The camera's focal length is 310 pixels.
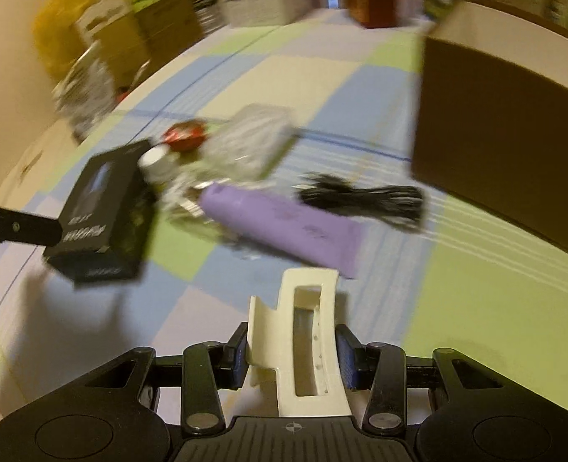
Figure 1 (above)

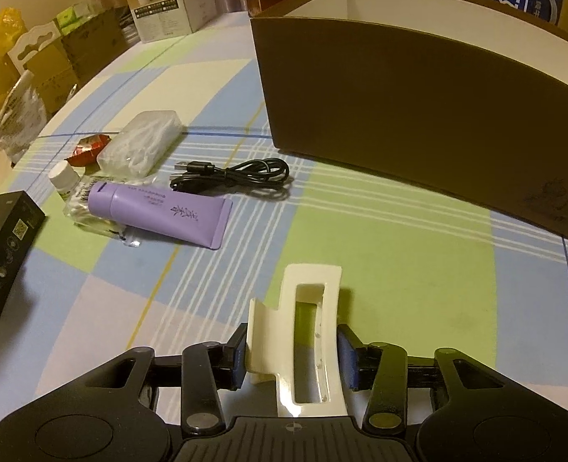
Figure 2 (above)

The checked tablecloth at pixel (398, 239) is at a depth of 200 mm.
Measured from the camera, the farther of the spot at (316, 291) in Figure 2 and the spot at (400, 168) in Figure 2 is the spot at (400, 168) in Figure 2.
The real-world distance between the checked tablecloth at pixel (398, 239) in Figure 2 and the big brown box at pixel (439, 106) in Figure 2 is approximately 92 mm.
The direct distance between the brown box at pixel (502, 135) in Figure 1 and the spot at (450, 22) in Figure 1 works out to 114 mm.
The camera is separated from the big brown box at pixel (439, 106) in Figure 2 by 163 mm.
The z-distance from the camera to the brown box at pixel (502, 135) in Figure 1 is 153 mm.
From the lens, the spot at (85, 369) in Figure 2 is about 165 mm away.
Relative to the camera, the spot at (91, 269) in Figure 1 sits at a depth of 207 mm.
